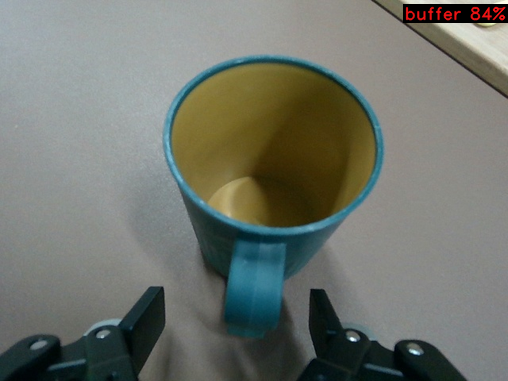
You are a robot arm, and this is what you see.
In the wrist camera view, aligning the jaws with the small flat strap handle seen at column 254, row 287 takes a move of 0.4 inches to the right and 1.5 inches up.
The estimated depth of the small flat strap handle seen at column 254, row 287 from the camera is 3.8 inches.
